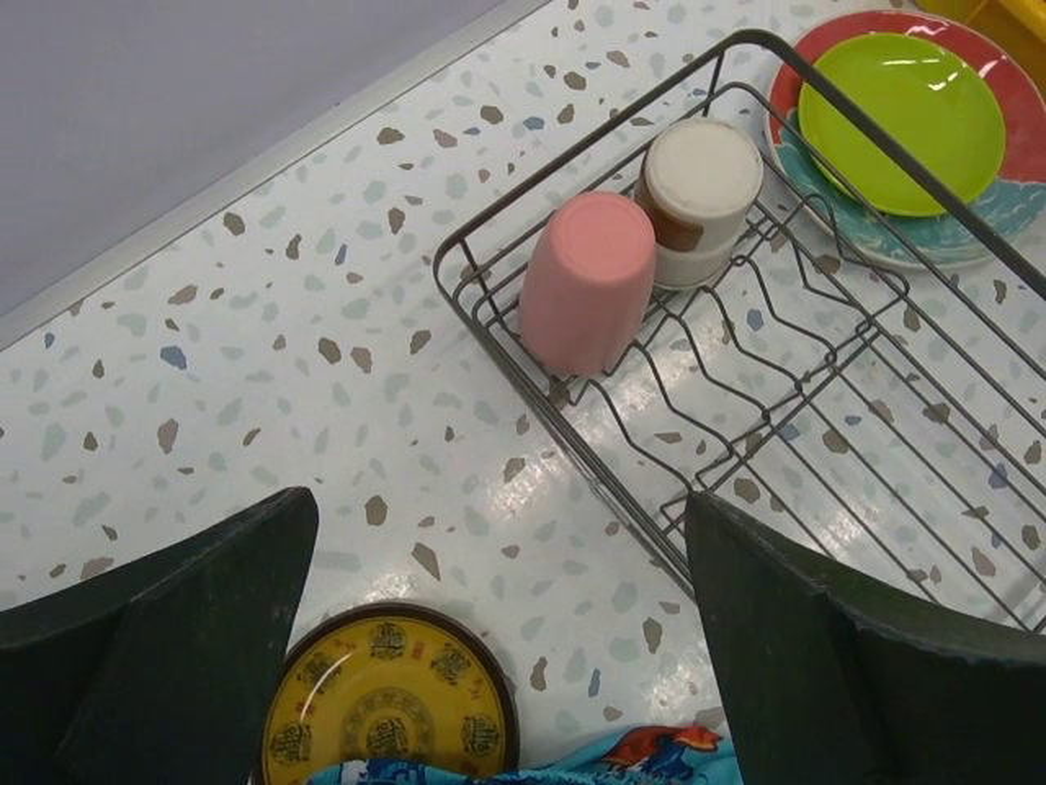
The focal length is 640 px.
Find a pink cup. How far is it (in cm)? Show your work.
Location: (590, 273)
Edges: (530, 265), (646, 303)
Apparent span = sqrt((646 - 530)^2 + (303 - 265)^2) = 122 px
Physical span: about 6.4 cm
Distance = focal length * physical span / apparent span = 640 * 6.4 / 122 = 33.6 cm
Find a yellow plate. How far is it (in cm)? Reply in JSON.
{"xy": [389, 679], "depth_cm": 37.8}
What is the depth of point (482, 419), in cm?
42.2
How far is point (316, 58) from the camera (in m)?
0.447
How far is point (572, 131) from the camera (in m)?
0.477
